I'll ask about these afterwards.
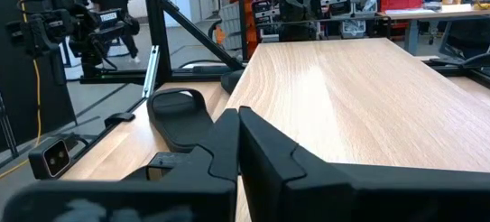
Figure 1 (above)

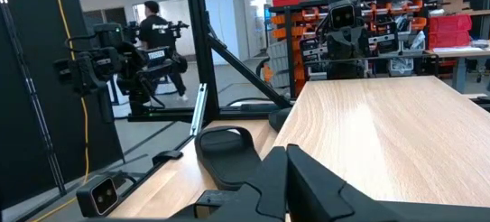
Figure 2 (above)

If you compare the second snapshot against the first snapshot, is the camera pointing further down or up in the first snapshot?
Down.
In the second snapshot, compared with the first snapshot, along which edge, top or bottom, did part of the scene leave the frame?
Bottom.
